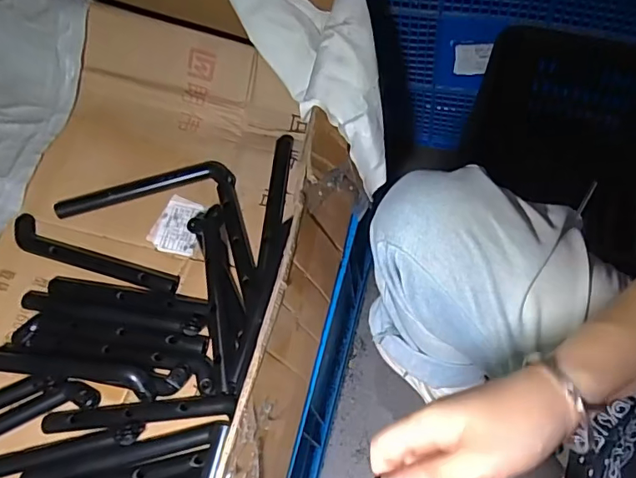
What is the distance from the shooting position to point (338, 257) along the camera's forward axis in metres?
0.684

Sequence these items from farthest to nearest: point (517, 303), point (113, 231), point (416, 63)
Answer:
point (416, 63) → point (113, 231) → point (517, 303)

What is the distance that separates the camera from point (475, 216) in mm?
429

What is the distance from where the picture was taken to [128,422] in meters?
0.591

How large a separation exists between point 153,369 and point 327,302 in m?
0.227

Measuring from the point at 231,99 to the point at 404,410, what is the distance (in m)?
0.569

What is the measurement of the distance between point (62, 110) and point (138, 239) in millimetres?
223

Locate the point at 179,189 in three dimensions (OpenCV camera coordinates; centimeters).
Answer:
(-19.7, -7.0, 75.5)

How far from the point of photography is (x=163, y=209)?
75.1cm

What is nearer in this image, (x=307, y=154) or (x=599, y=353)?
(x=599, y=353)

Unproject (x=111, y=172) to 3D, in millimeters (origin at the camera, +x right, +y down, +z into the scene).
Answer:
(-300, -96, 779)

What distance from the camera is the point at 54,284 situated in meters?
0.698

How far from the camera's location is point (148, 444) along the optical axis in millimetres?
584

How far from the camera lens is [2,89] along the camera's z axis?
2.589ft

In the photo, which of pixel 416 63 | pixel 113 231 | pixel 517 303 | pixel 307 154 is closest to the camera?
pixel 517 303

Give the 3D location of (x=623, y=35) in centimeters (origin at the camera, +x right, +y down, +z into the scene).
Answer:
(44.7, -29.7, 71.3)

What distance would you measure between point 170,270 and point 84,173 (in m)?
0.199

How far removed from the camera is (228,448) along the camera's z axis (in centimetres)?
45.9

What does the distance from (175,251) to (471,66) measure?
1.891 ft

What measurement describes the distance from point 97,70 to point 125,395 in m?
0.478

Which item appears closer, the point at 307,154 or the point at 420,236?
the point at 420,236

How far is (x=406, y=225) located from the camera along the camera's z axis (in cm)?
44.3
